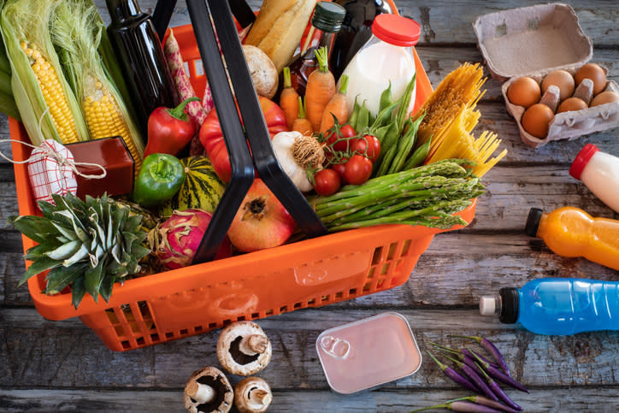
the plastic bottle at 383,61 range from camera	84.4 cm
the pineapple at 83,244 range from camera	70.5 cm
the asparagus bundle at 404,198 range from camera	78.0 cm
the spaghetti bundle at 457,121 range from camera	75.6 cm
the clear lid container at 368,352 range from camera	85.9 cm
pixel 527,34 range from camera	113.7 cm
